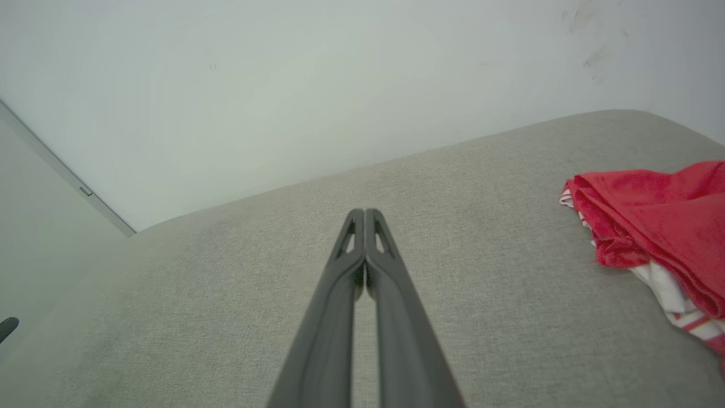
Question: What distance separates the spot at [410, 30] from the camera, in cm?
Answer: 53.5

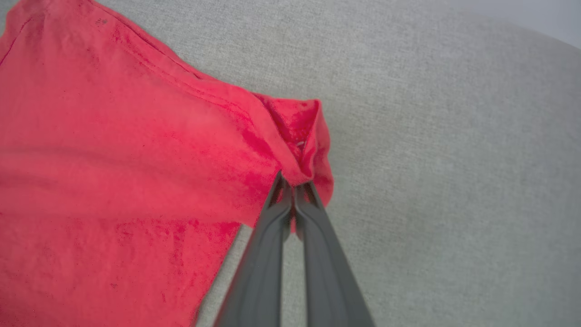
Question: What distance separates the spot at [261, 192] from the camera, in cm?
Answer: 17.0

